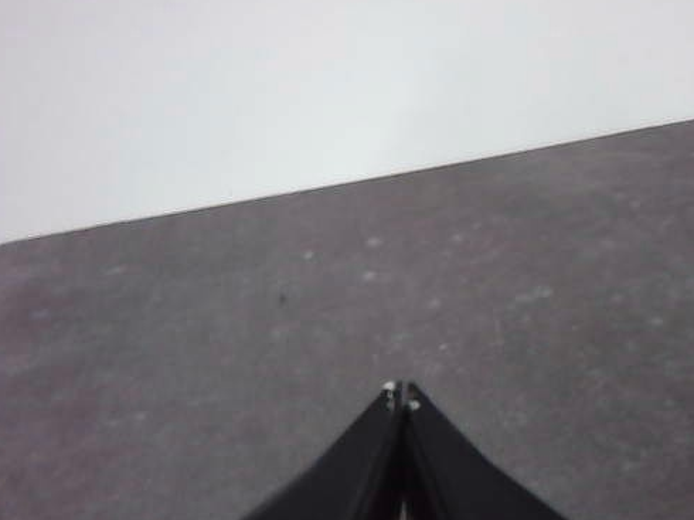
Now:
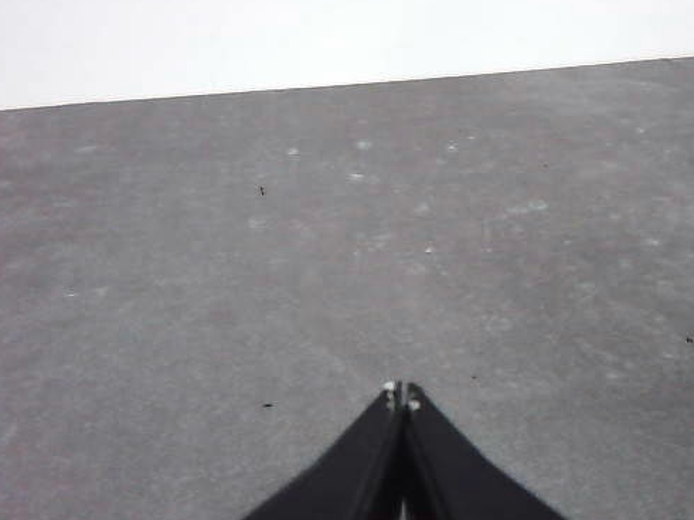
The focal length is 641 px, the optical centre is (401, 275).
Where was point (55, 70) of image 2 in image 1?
[84, 196]
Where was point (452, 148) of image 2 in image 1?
[458, 238]
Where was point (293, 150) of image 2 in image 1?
[309, 254]
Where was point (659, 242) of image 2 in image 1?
[662, 321]
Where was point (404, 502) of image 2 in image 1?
on the gripper
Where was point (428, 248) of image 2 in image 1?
[442, 345]
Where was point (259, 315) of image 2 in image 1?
[289, 429]
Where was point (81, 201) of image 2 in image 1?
[115, 325]
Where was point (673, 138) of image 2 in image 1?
[668, 209]
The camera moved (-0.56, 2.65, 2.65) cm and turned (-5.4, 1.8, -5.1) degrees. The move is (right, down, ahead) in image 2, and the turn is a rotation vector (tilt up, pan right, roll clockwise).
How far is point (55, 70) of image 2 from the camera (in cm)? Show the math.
In image 1: (84, 196)
Lens distortion: small
Without the rotation = (84, 196) rotated by (5.4, -1.8, 5.1) degrees = (64, 102)
Parallax in y = 102 - 70 = 32 px
Pixels from centre = 102 - 275 = -173 px
Depth = (focal length * move down - pixels from centre * move ahead) / parallax = (641 * 2.65 - (-173) * 2.65) / 32 = (1698.65 - (-458.45)) / 32 = 2157.1 / 32 = 67.4 cm
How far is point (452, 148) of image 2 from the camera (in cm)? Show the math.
In image 1: (458, 238)
Lens distortion: small
Without the rotation = (458, 238) rotated by (5.4, -1.8, 5.1) degrees = (444, 181)
Parallax in y = 181 - 148 = 33 px
Pixels from centre = 181 - 275 = -94 px
Depth = (focal length * move down - pixels from centre * move ahead) / parallax = (641 * 2.65 - (-94) * 2.65) / 33 = (1698.65 - (-249.1)) / 33 = 1947.75 / 33 = 59.0 cm
